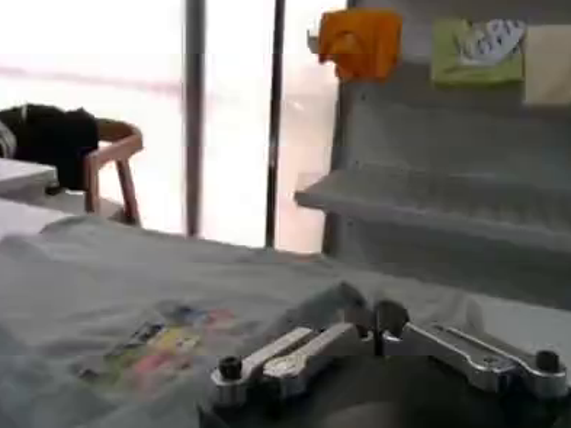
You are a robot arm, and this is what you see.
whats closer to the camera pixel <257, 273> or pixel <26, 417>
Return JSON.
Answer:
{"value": "pixel <26, 417>"}
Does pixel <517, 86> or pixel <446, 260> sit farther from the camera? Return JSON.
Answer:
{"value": "pixel <446, 260>"}
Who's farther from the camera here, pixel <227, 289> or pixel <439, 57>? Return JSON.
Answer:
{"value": "pixel <439, 57>"}
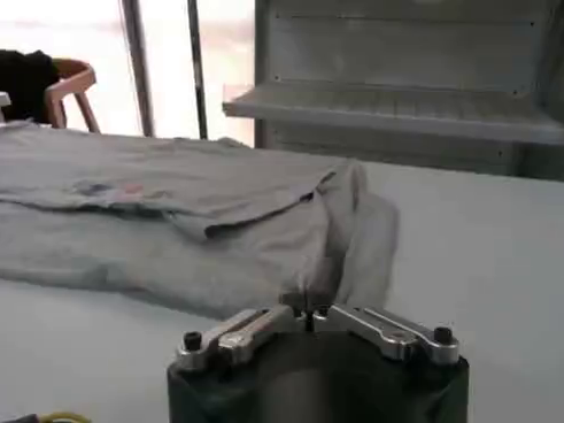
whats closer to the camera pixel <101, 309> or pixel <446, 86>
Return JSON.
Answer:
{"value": "pixel <101, 309>"}
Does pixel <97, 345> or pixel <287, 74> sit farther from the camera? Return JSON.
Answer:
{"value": "pixel <287, 74>"}
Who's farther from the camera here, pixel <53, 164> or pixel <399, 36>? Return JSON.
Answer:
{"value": "pixel <399, 36>"}
